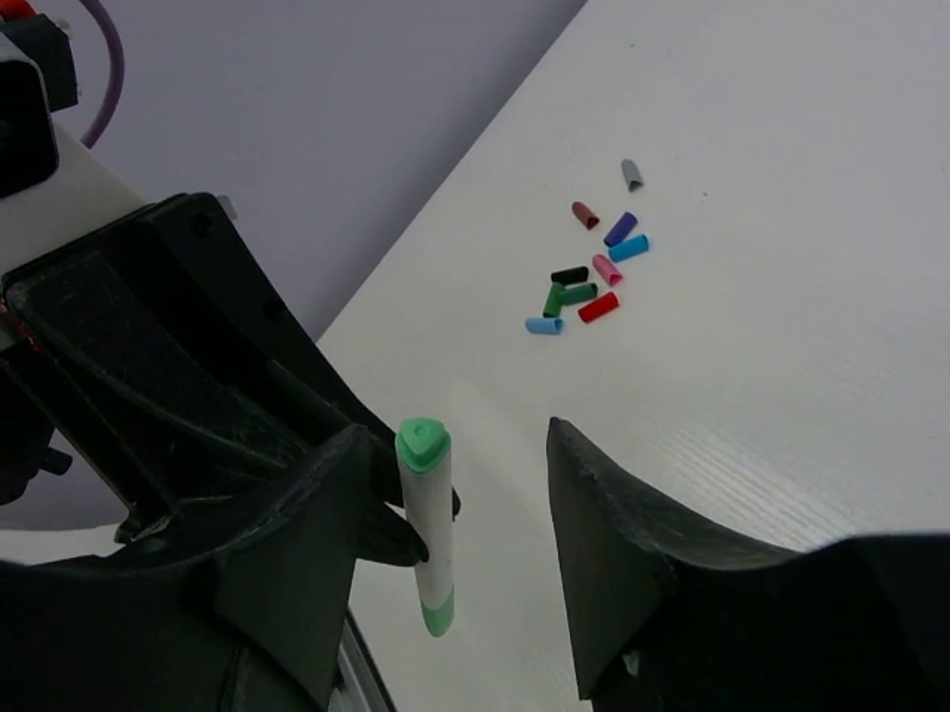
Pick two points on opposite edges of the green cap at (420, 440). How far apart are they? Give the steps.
Real span ≈ 1.2 cm
Endpoints: (401, 424), (442, 459)
Span in pixels = sqrt((442 - 401)^2 + (459 - 424)^2) = 54 px
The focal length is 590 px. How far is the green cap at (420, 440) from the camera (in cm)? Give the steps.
Depth = focal length * real span / span in pixels = 590 * 1.2 / 54 = 13.1 cm
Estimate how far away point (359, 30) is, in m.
0.607
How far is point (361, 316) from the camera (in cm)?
66.4
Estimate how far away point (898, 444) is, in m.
0.291
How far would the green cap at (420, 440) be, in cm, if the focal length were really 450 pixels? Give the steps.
Depth = focal length * real span / span in pixels = 450 * 1.2 / 54 = 10.0 cm
